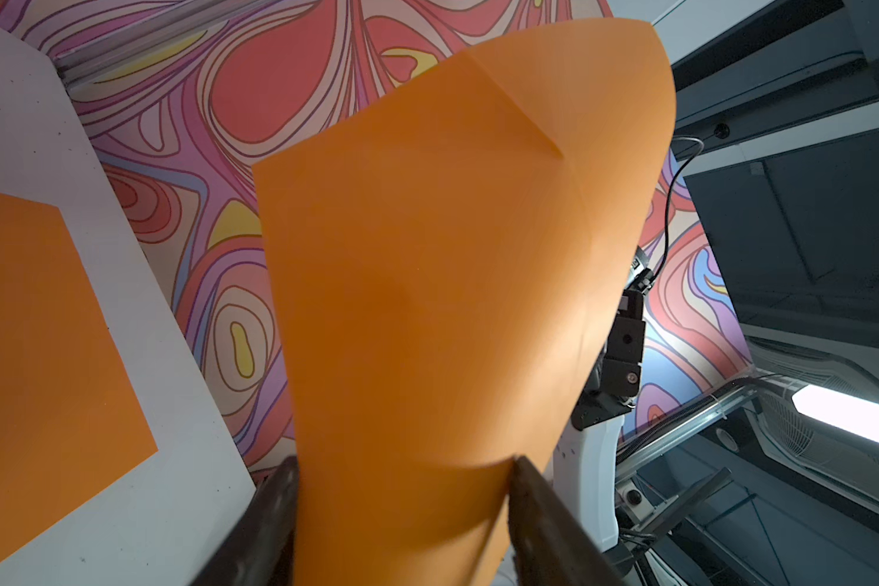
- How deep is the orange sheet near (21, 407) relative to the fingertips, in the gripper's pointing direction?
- About 6.9 in, forward only.
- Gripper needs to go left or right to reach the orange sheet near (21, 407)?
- That's left.
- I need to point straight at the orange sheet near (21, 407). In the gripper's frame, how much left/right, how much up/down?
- You'd move 12.4 in left and 6.6 in down.
